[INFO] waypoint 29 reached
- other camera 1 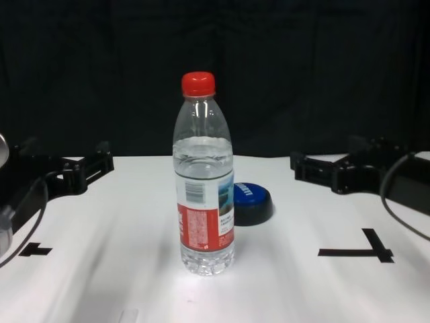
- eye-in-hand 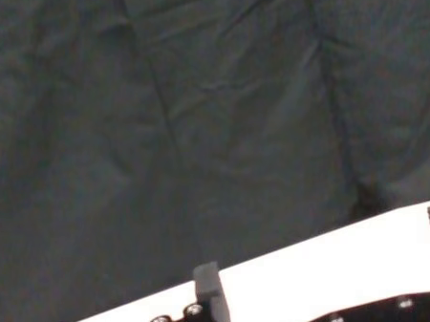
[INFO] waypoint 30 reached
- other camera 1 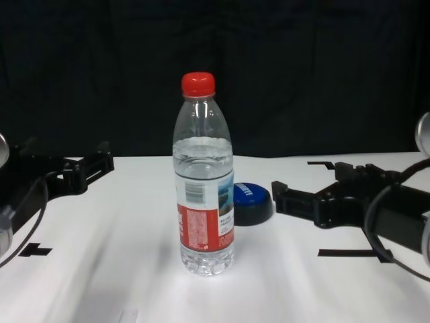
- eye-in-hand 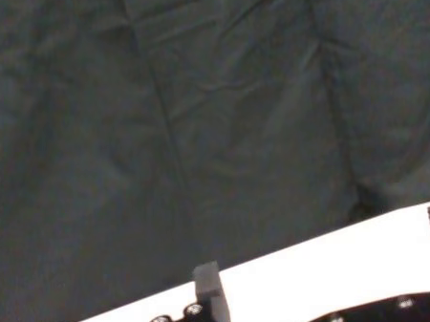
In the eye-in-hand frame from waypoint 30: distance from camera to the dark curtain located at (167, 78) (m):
0.514
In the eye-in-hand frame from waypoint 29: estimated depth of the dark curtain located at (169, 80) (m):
0.515
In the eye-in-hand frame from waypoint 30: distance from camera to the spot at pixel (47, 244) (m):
0.533
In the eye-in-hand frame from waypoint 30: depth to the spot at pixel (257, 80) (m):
0.543
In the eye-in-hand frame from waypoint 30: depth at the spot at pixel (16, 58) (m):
0.482
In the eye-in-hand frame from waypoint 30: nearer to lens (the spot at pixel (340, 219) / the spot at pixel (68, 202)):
spot at pixel (68, 202)
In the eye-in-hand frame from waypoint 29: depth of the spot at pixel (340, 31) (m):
0.555
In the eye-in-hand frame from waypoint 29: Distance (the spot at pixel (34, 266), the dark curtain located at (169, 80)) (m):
0.215
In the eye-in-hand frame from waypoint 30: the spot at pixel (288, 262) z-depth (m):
0.567
